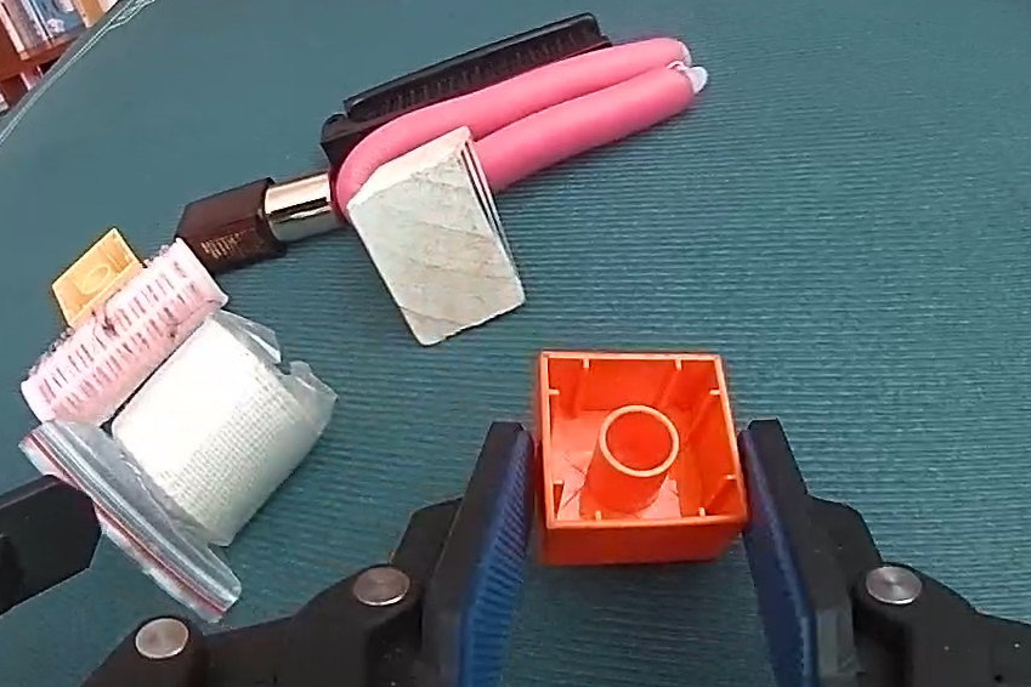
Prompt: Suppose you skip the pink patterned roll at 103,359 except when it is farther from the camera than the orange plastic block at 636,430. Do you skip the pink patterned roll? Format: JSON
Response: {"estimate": "no"}

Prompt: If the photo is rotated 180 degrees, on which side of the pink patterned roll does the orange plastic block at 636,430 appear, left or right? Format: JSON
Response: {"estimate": "left"}

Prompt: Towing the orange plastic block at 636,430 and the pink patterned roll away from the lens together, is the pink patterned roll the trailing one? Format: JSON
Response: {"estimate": "no"}

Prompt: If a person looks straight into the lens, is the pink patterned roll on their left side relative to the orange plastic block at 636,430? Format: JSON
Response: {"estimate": "no"}

